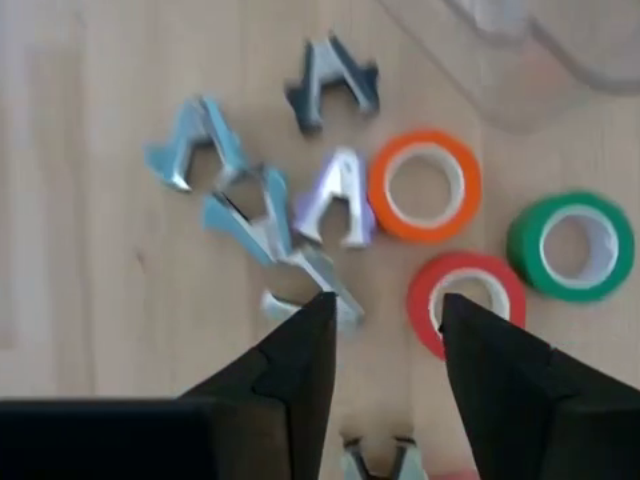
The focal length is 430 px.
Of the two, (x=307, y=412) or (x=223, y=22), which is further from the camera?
(x=223, y=22)

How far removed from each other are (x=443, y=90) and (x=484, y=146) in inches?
1.67

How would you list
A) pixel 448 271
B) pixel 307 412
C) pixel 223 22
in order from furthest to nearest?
pixel 223 22 > pixel 448 271 > pixel 307 412

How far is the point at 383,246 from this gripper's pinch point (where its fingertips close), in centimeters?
15.2

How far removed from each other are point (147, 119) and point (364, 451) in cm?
23.8

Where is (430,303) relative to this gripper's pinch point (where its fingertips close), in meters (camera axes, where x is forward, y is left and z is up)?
(0.129, -0.043, -0.016)

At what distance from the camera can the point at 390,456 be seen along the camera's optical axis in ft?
0.847

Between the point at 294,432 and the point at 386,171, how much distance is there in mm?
186

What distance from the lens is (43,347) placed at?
0.273 metres

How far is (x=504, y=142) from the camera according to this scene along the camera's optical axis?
0.817ft

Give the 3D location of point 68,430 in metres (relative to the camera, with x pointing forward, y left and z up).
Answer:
(0.035, 0.020, -0.015)

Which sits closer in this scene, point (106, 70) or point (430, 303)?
point (430, 303)

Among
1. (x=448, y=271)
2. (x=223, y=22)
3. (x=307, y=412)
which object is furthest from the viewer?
(x=223, y=22)

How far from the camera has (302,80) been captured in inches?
9.40

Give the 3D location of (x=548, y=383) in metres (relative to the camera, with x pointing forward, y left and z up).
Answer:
(0.061, -0.034, -0.021)

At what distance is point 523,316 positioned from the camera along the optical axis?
0.766 ft

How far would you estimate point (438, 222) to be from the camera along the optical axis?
23.2 centimetres

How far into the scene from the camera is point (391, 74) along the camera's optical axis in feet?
0.852

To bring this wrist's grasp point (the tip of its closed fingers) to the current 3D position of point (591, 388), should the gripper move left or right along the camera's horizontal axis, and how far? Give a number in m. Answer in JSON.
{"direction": "right", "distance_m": 0.020}

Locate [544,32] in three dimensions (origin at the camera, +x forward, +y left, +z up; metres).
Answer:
(0.245, -0.133, 0.123)

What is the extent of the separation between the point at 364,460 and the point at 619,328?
17.4 cm

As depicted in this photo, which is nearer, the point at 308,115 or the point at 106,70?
the point at 308,115

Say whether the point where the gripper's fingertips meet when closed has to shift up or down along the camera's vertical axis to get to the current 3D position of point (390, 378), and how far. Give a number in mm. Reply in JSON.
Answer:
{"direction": "down", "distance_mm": 65}

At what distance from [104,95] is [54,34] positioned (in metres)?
0.048

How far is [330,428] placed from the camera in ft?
0.855

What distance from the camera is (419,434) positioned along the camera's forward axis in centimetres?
25.7

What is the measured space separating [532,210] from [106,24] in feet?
0.894
